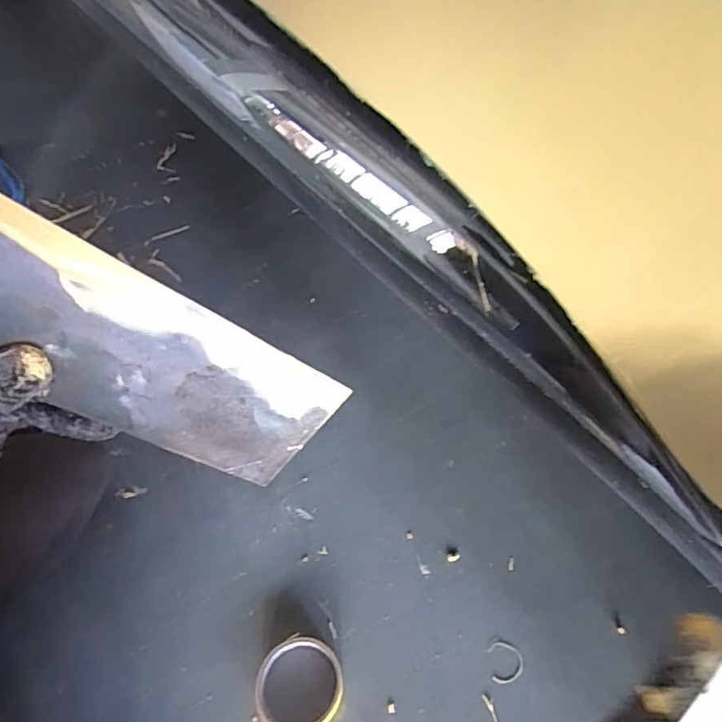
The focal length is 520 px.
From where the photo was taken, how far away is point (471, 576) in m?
0.605

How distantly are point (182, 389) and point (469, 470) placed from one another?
48.4cm

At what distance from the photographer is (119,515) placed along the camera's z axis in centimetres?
64.9

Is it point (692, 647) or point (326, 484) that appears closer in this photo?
point (692, 647)

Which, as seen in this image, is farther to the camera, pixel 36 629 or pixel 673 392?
pixel 36 629

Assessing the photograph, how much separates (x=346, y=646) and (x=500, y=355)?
41.7 centimetres

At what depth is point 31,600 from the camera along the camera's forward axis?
1.921ft

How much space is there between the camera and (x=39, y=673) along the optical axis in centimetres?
55.3

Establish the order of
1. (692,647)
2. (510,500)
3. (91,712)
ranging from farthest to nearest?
1. (510,500)
2. (91,712)
3. (692,647)

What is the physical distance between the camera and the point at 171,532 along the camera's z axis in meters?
0.635

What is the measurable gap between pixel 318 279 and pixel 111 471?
41.6cm

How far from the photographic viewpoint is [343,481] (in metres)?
0.678

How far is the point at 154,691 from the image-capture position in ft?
1.787

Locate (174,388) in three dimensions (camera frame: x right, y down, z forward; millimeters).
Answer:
(-99, 15, 281)

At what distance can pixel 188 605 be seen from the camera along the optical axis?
59.0cm

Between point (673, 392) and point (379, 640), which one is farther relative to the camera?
point (379, 640)

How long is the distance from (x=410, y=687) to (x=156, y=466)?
1.322 feet

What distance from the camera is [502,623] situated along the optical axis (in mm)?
572

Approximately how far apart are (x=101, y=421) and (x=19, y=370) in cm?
5.2

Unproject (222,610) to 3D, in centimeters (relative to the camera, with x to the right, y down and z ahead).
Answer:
(-15.5, 28.0, 58.6)

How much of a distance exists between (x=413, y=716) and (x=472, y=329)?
1.435ft

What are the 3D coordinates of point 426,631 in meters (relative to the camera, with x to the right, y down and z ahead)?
(0.073, 0.302, 0.572)

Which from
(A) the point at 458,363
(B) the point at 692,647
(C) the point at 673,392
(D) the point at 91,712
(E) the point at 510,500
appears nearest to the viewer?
(B) the point at 692,647
